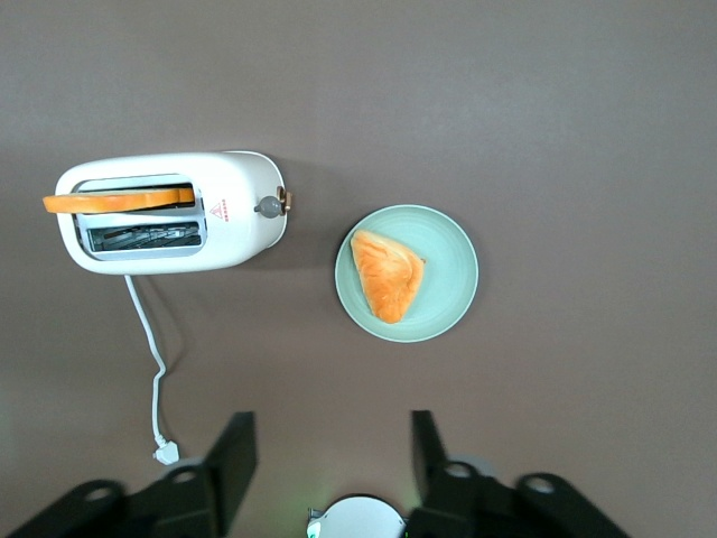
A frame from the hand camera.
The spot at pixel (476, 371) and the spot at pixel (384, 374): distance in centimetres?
approximately 14.1 cm
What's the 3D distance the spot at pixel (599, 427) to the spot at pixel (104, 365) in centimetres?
approximately 79.6 cm
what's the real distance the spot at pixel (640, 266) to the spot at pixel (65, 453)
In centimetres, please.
approximately 97.3 cm
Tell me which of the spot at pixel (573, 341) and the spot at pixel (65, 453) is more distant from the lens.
the spot at pixel (65, 453)
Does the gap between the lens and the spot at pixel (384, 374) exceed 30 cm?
yes
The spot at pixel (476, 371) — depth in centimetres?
approximately 66.0 cm
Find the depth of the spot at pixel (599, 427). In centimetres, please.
approximately 67.0 cm
